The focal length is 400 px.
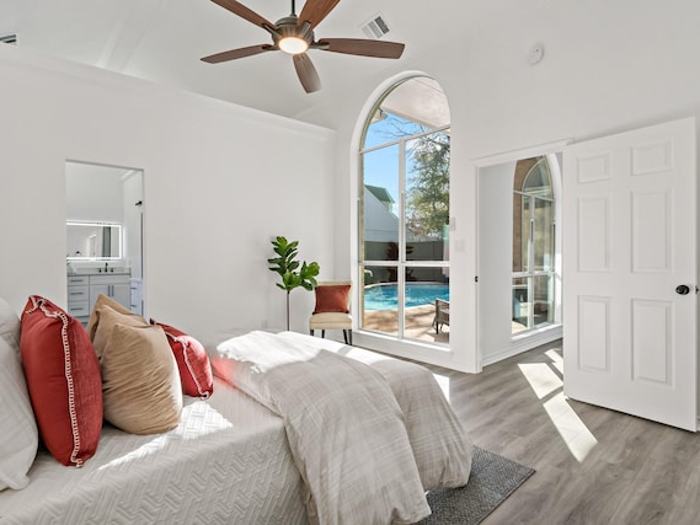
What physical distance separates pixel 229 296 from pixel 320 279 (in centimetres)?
132

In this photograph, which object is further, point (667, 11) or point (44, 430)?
point (667, 11)

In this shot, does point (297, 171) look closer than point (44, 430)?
No

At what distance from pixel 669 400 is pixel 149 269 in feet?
14.4

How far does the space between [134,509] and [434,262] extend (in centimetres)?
378

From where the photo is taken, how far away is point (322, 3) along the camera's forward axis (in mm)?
2307

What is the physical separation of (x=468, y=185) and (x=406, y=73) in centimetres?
161

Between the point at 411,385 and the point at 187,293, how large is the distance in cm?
312

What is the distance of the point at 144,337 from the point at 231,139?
3595 mm

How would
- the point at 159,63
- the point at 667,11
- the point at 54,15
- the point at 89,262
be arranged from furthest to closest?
the point at 89,262, the point at 159,63, the point at 54,15, the point at 667,11

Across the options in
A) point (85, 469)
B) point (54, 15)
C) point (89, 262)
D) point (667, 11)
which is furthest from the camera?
point (89, 262)

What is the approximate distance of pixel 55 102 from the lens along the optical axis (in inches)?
137

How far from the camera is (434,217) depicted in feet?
14.8

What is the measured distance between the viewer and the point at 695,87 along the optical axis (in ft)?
8.75

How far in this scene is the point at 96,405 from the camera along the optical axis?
1269 mm

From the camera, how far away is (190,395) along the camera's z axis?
1.72 metres

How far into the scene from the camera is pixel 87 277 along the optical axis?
218 inches

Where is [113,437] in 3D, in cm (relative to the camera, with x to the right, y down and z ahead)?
(-79, 58, 135)

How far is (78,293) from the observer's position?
18.2ft

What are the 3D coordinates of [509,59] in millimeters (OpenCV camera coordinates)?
(1452, -1843, 3633)

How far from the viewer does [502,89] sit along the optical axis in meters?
3.70

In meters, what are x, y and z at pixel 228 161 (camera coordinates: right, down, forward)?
(-1.37, -1.14, 4.53)

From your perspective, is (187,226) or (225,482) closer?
(225,482)
